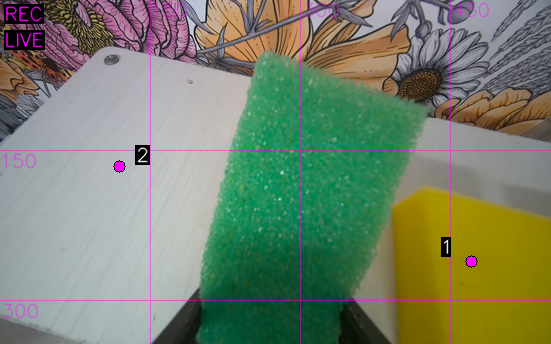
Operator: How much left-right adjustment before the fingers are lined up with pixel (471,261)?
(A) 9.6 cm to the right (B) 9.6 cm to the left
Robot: (A)
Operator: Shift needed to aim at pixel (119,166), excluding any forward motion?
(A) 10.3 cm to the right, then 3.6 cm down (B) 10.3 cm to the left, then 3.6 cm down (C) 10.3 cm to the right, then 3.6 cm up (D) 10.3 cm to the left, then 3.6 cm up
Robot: (D)
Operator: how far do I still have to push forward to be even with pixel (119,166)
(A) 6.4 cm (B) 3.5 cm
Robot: (A)
